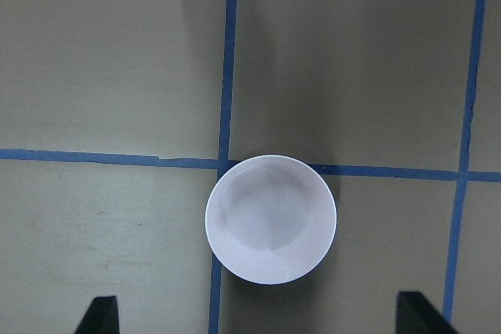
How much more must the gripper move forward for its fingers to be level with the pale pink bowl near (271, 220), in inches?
11.4 inches
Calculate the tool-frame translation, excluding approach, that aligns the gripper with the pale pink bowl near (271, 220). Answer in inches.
1.5 inches right / 2.2 inches down
